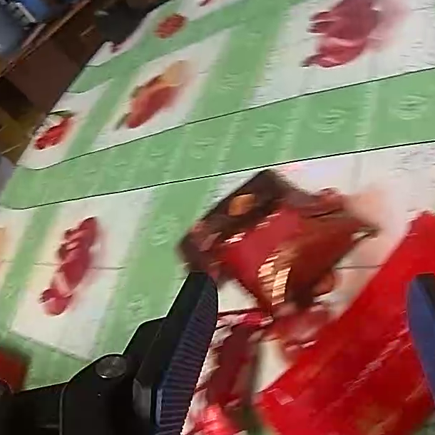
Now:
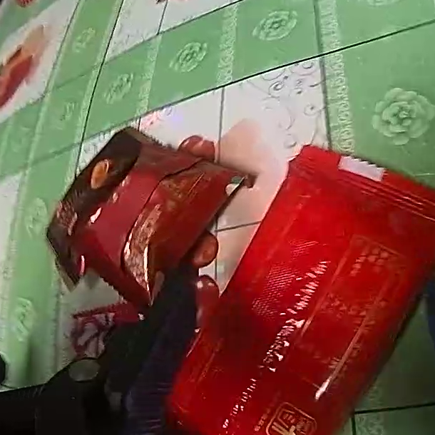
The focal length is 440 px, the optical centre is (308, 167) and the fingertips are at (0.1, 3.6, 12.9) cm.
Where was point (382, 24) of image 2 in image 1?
out of view
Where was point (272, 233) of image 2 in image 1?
[388, 276]
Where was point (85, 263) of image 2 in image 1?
[219, 274]
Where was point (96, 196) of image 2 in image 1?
[236, 222]
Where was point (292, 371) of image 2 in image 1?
[384, 384]
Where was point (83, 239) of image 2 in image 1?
[221, 255]
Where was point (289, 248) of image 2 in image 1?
[398, 288]
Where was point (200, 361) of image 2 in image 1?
[307, 367]
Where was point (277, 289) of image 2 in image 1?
[384, 319]
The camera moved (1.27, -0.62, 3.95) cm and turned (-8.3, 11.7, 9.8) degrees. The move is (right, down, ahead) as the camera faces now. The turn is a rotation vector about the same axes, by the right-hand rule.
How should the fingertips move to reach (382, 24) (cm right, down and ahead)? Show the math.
In image 1: out of view, so can't triangulate
Depth ≈ 17.3 cm
Right of the camera ≈ 3.0 cm
Down from the camera ≈ -5.9 cm
Offset = (right, down, depth) - fingertips = (3.0, -5.9, 17.3) - (0.1, 3.6, 12.9) = (2.9, -9.5, 4.4) cm
Between the fingers? no
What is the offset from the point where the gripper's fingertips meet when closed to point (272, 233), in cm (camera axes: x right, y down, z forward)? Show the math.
In image 1: (388, 276)
Lens distortion: too large to triangulate
Depth ≈ 13.7 cm
Right of the camera = (x - centre x) × depth / focal length = (272 - 308) × 13.7 / 440 = -1.1 cm
Down from the camera = (y - centre y) × depth / focal length = (233 - 167) × 13.7 / 440 = 2.1 cm
Offset = (right, down, depth) - fingertips = (-1.1, 2.1, 13.7) - (0.1, 3.6, 12.9) = (-1.2, -1.5, 0.8) cm
Between the fingers? maybe
